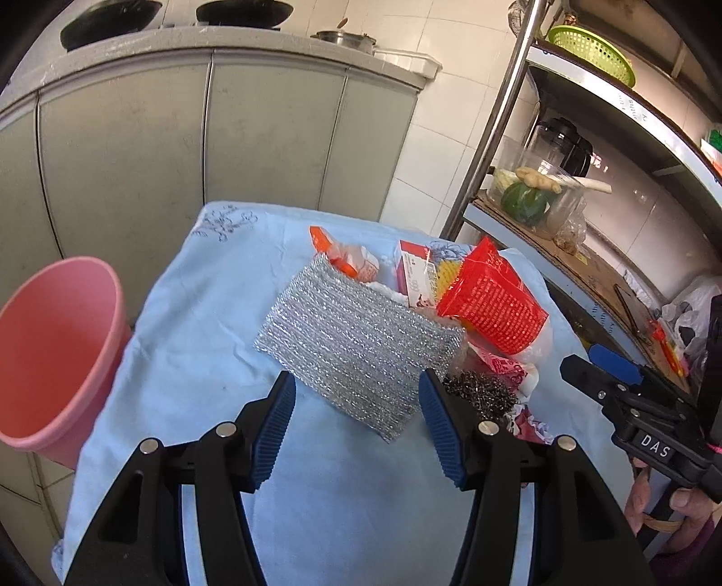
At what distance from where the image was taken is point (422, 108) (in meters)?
0.84

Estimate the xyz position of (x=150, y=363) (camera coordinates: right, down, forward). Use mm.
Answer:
(-152, 42, 159)

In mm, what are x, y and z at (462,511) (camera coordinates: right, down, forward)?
(71, 140, 142)

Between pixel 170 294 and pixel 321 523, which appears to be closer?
pixel 321 523

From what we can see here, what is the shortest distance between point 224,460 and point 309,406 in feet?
0.39

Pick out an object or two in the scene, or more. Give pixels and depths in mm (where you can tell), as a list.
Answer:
- round pink plastic bucket (50,356)
- light blue cloth (190,316): 200 mm

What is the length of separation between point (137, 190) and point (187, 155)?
13.7 centimetres

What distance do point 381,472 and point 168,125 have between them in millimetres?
672

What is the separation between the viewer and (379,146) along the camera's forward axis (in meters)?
0.89

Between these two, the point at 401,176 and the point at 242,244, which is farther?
the point at 401,176

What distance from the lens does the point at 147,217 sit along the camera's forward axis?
1.574 feet

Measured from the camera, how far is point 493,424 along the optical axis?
0.07 m

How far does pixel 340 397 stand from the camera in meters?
0.17

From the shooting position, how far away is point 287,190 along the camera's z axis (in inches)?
29.67

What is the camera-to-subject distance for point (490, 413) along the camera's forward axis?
0.536ft

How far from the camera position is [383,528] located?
128 millimetres

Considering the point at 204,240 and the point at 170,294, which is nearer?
the point at 170,294

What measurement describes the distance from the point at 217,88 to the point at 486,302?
2.116 feet
